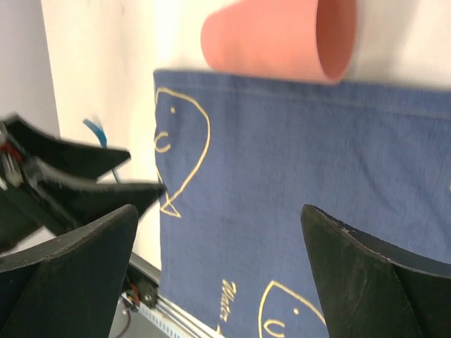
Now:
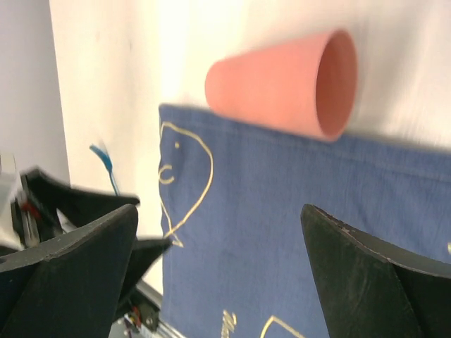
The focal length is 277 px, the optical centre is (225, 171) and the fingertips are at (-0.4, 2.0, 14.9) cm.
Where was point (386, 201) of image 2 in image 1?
[387, 147]
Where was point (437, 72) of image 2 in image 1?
[441, 5]
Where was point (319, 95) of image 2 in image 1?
[319, 40]
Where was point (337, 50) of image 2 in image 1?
out of view
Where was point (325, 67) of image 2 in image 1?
[325, 9]
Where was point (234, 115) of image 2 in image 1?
[233, 68]
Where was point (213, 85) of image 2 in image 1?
[210, 37]
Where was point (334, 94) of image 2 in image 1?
[334, 38]
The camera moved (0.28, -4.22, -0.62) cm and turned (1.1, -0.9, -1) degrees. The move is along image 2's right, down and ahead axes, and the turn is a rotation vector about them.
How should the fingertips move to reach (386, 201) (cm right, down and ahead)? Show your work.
Same point in image 1: (387, 147)
Lens distortion: small
Without the rotation = (387, 147) rotated by (-1.1, 0.9, 1) degrees = (393, 155)
Parallax in y = 155 − 201 = -46 px
Pixels from centre = 155 − 171 = -16 px
Depth = (focal length × move down − pixels from centre × move ahead) / parallax = (277 × (-4.22) − (-16) × (-0.62)) / (-46) = (-1168.94 − 9.92) / (-46) = -1178.86 / (-46) = 25.6 cm
Right of the camera ≈ 15.0 cm
Down from the camera ≈ 2.9 cm
Offset = (right, down, depth) − fingertips = (15.0, 2.9, 25.6) − (-0.4, 2.0, 14.9) = (15.4, 0.9, 10.7) cm
Is that point where the fingertips would close? no
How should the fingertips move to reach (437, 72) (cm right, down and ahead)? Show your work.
Same point in image 1: (441, 5)
Lens distortion: small
Without the rotation = (441, 5) rotated by (-1.1, 0.9, 1) degrees = (448, 14)
Parallax in y = 14 − 72 = -58 px
Pixels from centre = 14 − 171 = -157 px
Depth = (focal length × move down − pixels from centre × move ahead) / parallax = (277 × (-4.22) − (-157) × (-0.62)) / (-58) = (-1168.94 − 97.34) / (-58) = -1266.28 / (-58) = 21.8 cm
Right of the camera ≈ 16.9 cm
Down from the camera ≈ -7.9 cm
Offset = (right, down, depth) − fingertips = (16.9, -7.9, 21.8) − (-0.4, 2.0, 14.9) = (17.3, -9.9, 6.9) cm
Is that point where the fingertips would close? no
